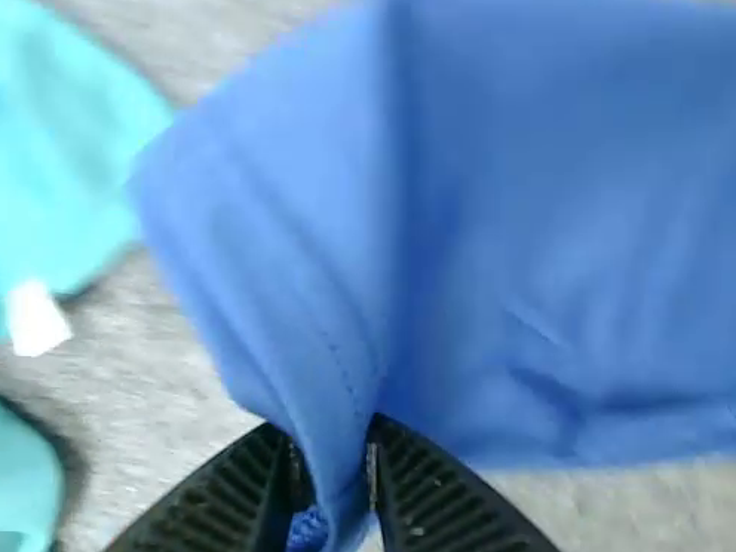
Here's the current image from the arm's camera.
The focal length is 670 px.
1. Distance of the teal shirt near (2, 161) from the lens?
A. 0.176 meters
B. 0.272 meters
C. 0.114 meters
A
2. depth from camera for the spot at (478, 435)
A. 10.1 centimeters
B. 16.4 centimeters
B
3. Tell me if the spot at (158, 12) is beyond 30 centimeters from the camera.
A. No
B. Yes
A
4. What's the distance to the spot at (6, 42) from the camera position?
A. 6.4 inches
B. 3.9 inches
A
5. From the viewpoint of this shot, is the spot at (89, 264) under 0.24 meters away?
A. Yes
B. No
A
